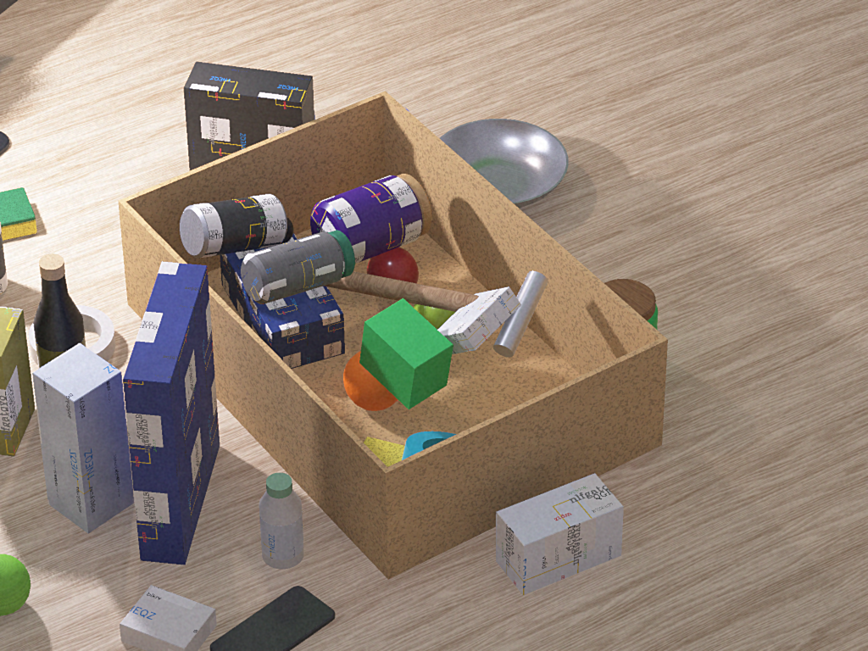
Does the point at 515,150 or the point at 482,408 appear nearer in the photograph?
the point at 482,408

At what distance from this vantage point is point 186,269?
3.592 metres

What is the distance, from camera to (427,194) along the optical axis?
4.040 metres

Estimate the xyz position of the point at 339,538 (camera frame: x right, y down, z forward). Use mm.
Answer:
(-111, 251, 3662)

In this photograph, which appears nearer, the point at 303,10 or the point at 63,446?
the point at 63,446

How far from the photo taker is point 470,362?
3.893m

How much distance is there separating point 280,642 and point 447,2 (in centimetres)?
128.4

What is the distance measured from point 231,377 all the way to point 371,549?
30.9 cm

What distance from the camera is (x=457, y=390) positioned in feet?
12.642

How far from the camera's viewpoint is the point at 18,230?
4081 mm

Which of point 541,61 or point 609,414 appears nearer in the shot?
point 609,414

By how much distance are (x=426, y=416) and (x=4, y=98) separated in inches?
34.82

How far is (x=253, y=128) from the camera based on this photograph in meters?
4.018

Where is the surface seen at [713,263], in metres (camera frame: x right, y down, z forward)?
(0.363, -0.081, 4.041)

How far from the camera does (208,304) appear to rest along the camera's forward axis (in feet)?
11.911

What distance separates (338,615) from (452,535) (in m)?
0.171

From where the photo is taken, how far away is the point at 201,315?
3.590 metres
